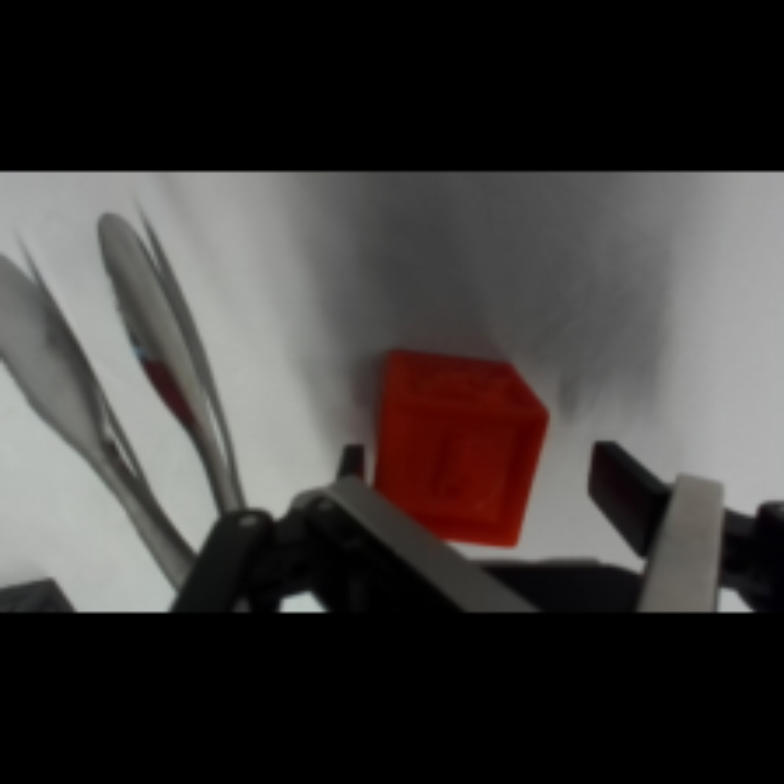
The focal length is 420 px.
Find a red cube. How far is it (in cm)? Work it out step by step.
Position in the image: (460, 446)
Endpoints: (384, 440), (537, 459)
Span in pixels = √((537 - 384)² + (459 - 440)²) = 154 px
Real span ≈ 5.0 cm
Distance = focal length × real span / span in pixels = 420 × 5.0 / 154 = 13.6 cm
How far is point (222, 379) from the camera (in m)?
0.18
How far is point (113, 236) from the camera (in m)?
0.16
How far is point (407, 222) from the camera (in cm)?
15.7
